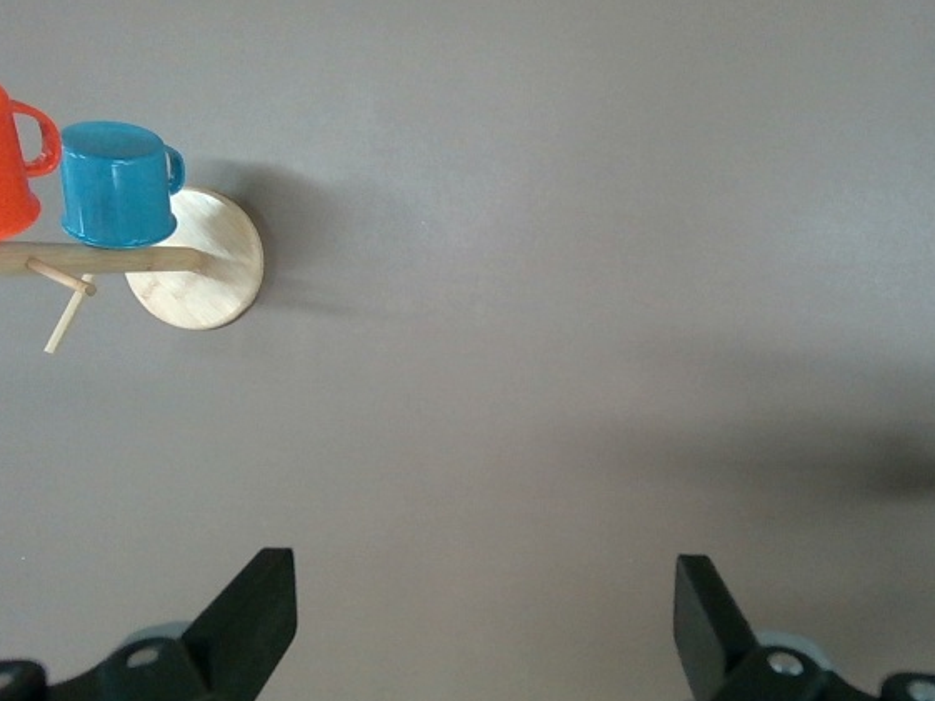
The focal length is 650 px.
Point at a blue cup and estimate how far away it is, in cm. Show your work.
Location: (124, 174)
Opposite edges: (123, 124), (123, 247)
Size in pixels = 247 − 124 = 123 px
Actual size ≈ 8.9 cm
Distance = focal length × actual size / size in pixels = 650 × 8.9 / 123 = 47.0 cm
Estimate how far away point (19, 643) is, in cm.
66.4
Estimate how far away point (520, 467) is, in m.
0.620
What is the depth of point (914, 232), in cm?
57.9
